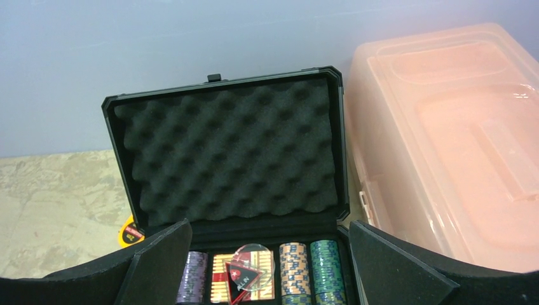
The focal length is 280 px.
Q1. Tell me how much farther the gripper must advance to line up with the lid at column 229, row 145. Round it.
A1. 22 centimeters

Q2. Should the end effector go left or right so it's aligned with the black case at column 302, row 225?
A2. right

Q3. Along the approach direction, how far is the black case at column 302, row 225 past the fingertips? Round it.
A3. 15 centimeters

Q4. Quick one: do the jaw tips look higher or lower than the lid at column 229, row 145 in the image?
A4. lower

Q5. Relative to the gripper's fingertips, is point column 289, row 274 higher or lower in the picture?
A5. lower

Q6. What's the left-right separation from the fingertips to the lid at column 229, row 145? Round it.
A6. left 6 centimeters

